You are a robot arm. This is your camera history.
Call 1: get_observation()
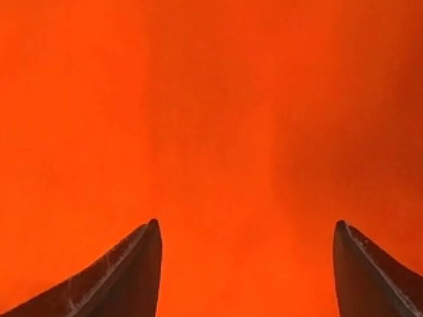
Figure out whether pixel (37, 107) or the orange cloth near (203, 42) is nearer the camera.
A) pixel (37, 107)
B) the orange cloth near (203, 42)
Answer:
B)
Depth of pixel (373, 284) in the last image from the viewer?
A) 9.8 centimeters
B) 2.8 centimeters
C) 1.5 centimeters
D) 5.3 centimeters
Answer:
A)
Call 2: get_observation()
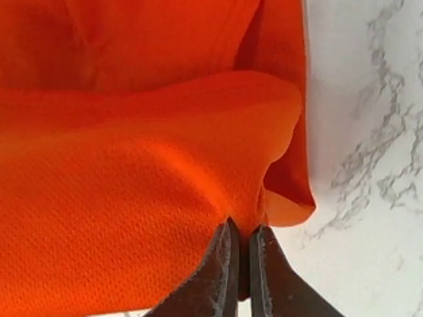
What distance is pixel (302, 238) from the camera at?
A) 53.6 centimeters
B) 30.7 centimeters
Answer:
B)
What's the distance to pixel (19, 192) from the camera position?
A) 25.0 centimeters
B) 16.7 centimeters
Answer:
B)
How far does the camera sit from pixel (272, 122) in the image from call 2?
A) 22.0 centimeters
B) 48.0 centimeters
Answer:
A)
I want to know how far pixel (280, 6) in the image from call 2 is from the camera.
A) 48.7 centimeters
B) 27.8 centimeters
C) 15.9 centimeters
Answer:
B)
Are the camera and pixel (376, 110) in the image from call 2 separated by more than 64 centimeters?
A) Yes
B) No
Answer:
B)
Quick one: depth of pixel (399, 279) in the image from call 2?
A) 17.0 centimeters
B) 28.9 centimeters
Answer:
B)
